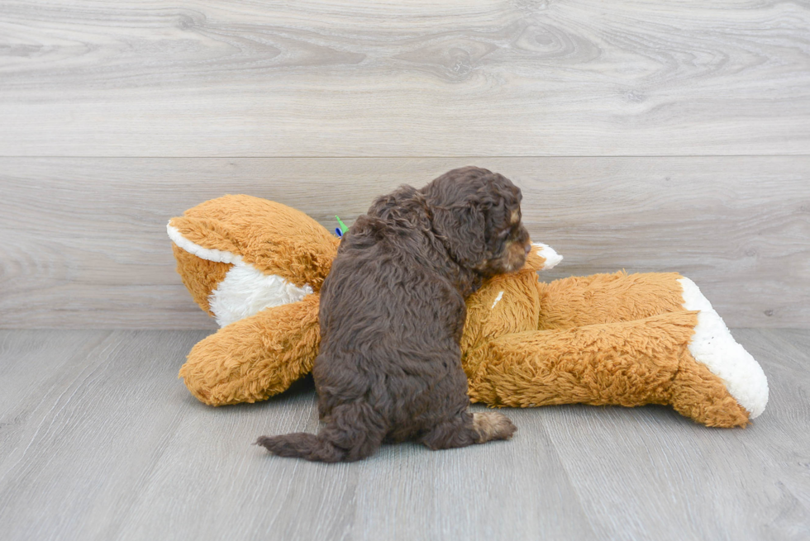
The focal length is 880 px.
[INFO] the plush stuffed animal depth estimate: 33 in.
